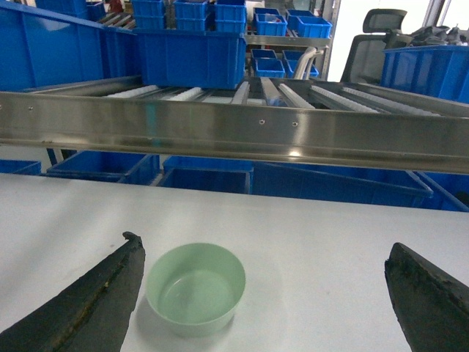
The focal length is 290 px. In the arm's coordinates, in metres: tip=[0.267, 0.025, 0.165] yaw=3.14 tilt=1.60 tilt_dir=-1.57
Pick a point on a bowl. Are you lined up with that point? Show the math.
Bowl: pixel (196, 288)
Where the gripper would land if it went straight down: below the image
Gap right in the image ≈ -0.064 m
Gap up in the image ≈ 0.195 m
Image right, in the arm's axes = (cos(yaw), sin(yaw)) = (cos(3.14), sin(3.14)) = (-1.000, 0.002)
Image up, in the arm's axes = (-sin(yaw), cos(yaw)) = (-0.002, -1.000)
Move = gap right * image right + gap up * image up = -0.064 * (-1.000, 0.002) + 0.195 * (-0.002, -1.000) = (0.064, -0.195) m
Target = tip + move = (0.267, 0.025) + (0.064, -0.195) = (0.331, -0.170) m
Length of the move = sqrt(0.064^2 + (-0.195)^2) = 0.205 m
Lined up (within 0.02 m)? 0.205 >= 0.02, so no
